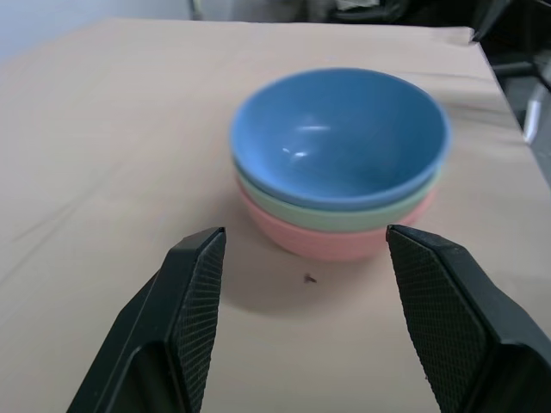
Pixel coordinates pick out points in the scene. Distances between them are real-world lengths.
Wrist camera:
### Distance, pixel column 489, row 150 to pixel column 313, row 296? Reply in plain English.
Straight-line distance, pixel column 489, row 150 to pixel column 313, row 296: 241 millimetres.

### Pixel column 489, row 150: how much farther than pixel column 313, row 296? Answer in a sentence.
Depth-wise, pixel column 489, row 150 exceeds pixel column 313, row 296 by 113 millimetres.

### Estimate how far from the lens pixel column 532, row 173 is. Answer in a sentence.
Pixel column 532, row 173 has a depth from the camera of 294 millimetres.

### What's the range from the camera to pixel column 399, row 274? Answer in a sentence.
Measured from the camera, pixel column 399, row 274 is 96 millimetres away.

### what's the real distance pixel column 333, row 200 to pixel column 399, row 274
Answer in a sentence.
Taking depth into account, pixel column 333, row 200 and pixel column 399, row 274 are 89 millimetres apart.

